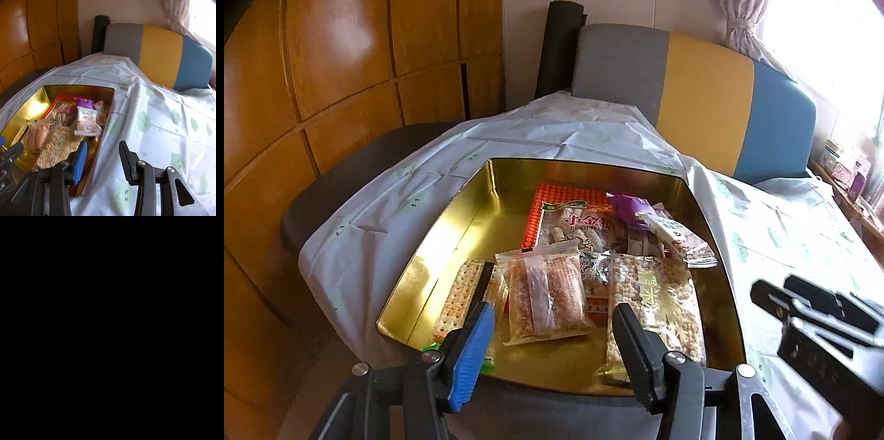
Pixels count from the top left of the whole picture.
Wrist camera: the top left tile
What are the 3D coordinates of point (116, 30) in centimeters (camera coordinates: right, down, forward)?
(9.1, -76.7, 78.5)

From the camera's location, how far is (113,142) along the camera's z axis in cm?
22.0

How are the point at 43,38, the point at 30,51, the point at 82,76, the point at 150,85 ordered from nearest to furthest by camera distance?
1. the point at 150,85
2. the point at 82,76
3. the point at 30,51
4. the point at 43,38

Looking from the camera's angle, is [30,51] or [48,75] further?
[30,51]

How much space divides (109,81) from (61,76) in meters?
0.270

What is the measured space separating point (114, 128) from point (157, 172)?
0.609 ft

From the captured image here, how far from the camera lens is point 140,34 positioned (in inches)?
28.14

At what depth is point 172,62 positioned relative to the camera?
0.707 metres

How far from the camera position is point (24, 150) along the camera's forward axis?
16.6cm

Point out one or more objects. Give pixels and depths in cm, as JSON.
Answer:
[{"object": "pink wrapper", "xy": [101, 112], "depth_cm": 25.3}, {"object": "clothed table", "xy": [179, 119], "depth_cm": 27.8}]

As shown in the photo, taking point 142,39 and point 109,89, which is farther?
point 142,39

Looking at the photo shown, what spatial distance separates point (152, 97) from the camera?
34.5 centimetres

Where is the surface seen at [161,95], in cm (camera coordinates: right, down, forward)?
(20.6, -5.0, 35.3)

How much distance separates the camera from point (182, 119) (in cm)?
27.9

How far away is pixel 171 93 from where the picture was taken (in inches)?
15.26

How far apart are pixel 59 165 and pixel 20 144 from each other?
0.311 feet

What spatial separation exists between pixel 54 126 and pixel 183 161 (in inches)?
13.25

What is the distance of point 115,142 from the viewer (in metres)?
0.219
